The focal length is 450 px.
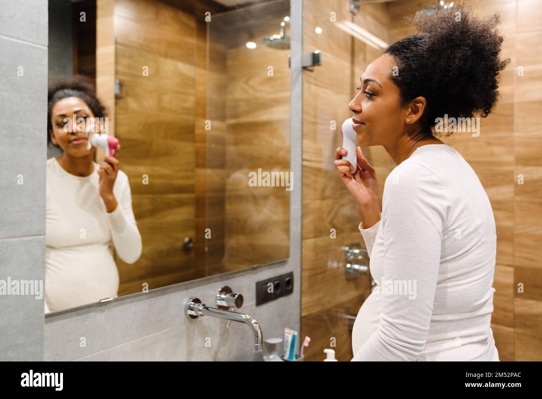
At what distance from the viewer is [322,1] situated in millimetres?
1595

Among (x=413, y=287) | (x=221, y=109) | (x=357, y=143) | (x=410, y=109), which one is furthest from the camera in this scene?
(x=221, y=109)

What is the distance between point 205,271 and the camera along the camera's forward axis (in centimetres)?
128

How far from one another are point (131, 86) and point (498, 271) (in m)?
1.21

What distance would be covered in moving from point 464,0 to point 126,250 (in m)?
1.18

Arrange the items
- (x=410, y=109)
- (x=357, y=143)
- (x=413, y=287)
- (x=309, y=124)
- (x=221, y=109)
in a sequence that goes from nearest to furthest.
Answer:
(x=413, y=287), (x=410, y=109), (x=357, y=143), (x=221, y=109), (x=309, y=124)

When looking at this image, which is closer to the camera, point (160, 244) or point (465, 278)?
point (465, 278)

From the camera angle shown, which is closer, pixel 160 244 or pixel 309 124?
pixel 160 244

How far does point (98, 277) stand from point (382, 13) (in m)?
1.21

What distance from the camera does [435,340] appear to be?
791 mm

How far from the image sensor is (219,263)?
52.5 inches

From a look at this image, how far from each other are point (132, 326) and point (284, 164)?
759 mm

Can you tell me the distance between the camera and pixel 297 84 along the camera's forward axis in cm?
160

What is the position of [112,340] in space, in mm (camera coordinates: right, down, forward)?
(-358, 317, 1012)

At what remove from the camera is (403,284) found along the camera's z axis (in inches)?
28.1

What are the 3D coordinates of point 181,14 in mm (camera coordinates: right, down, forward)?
(-243, -499, 1210)

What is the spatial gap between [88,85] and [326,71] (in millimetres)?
895

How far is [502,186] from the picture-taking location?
1401mm

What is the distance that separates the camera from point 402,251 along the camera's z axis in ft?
2.34

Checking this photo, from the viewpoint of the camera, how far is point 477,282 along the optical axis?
2.51ft

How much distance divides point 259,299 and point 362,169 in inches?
22.7

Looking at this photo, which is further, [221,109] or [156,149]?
[221,109]

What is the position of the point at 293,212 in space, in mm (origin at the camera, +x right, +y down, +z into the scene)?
(82, 48, 1613)
